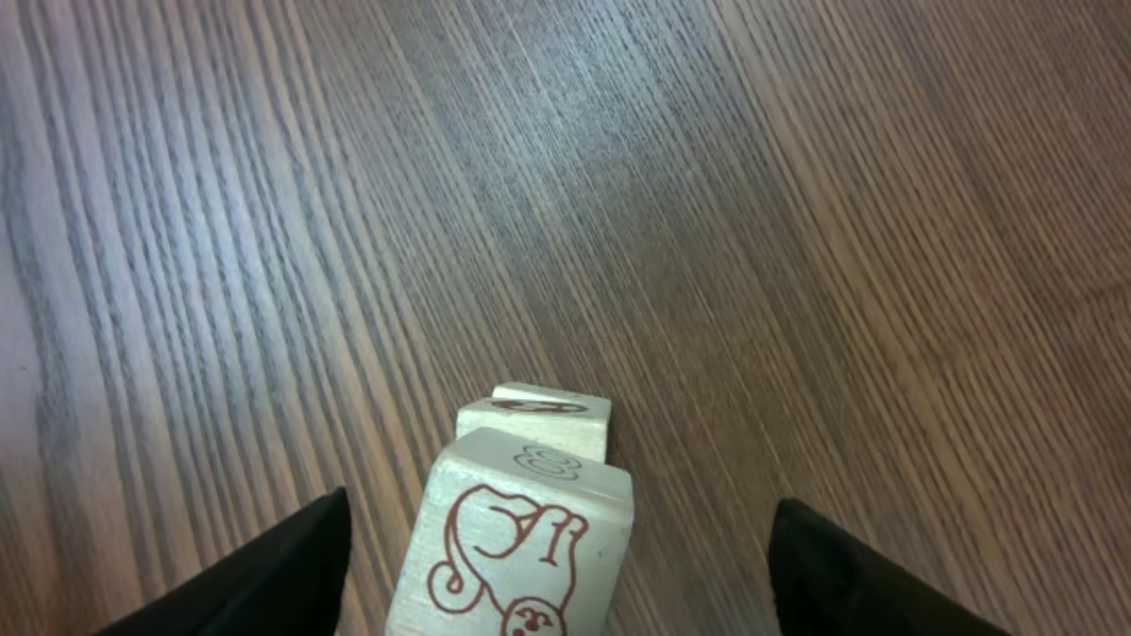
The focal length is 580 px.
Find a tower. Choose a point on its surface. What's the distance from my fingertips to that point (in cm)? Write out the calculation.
Where the fingertips would meet: at (559, 526), depth: about 9.5 cm
Tower: at (522, 529), depth: about 8.2 cm
Ahead = object depth - fingertip depth = 8.2 - 9.5 = -1.3 cm
Right of the fingertips: about -0.5 cm
Down from the fingertips: about -0.4 cm
Straight-line distance = sqrt(ahead^2 + right^2 + down^2) = sqrt((-1.3)^2 + (-0.5)^2 + (-0.4)^2) = 1.4 cm
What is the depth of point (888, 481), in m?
0.163
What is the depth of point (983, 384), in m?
0.162
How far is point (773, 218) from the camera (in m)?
0.171
